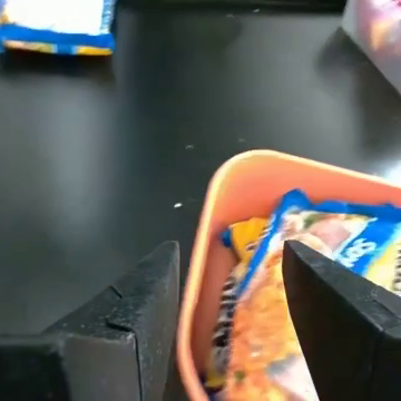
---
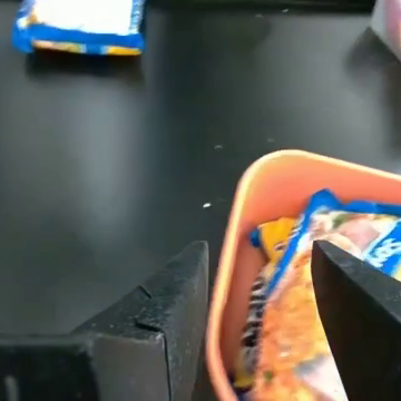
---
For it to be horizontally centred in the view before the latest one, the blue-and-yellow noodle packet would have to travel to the right.
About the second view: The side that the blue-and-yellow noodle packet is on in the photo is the left.
